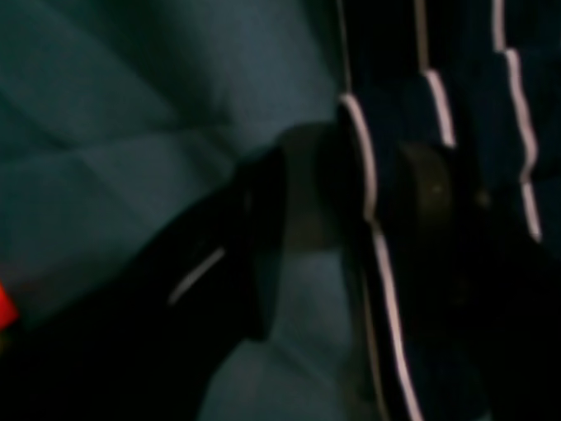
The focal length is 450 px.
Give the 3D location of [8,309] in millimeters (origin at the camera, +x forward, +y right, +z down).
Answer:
(142, -77, 29)

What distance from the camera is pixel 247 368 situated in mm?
153

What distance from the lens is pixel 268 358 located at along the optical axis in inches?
6.00

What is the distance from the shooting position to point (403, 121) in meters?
0.123

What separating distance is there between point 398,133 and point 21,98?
0.111m

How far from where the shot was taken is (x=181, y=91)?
0.147 m

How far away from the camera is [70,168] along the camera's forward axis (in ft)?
0.486

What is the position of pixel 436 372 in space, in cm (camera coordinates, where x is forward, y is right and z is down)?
(14.4, 5.3, 5.5)

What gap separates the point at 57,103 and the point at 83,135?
12 millimetres

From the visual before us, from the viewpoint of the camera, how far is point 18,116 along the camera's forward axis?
14.7 centimetres

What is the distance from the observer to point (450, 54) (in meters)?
0.137

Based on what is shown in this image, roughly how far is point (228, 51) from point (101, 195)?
0.195ft

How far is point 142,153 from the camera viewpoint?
0.148m

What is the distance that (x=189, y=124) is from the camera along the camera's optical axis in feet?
0.485

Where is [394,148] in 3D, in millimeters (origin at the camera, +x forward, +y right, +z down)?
(122, 32, -17)

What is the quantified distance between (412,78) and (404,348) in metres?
0.087

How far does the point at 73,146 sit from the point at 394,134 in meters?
0.097

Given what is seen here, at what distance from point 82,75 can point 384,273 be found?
11.1cm
